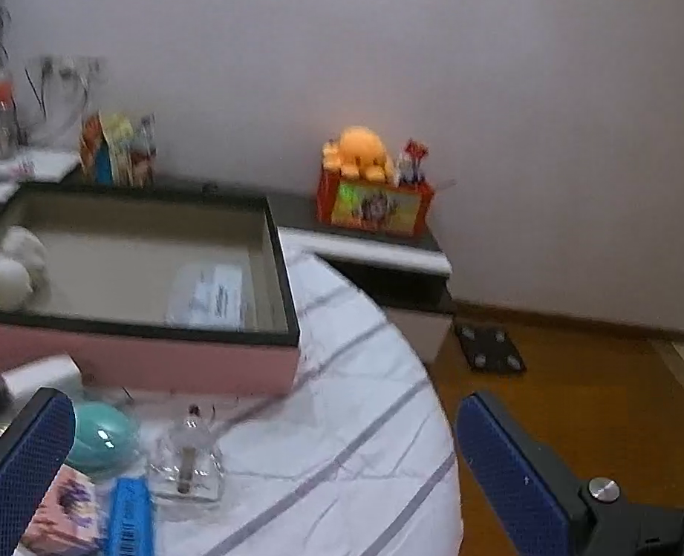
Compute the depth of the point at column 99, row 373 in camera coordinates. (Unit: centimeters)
27.7 centimeters
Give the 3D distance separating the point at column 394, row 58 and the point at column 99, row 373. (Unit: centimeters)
129.7 centimeters
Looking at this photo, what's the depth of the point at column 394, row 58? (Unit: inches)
50.8 inches
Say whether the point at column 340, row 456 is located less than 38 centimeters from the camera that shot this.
Yes
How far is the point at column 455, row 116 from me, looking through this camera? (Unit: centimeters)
140.9 centimeters
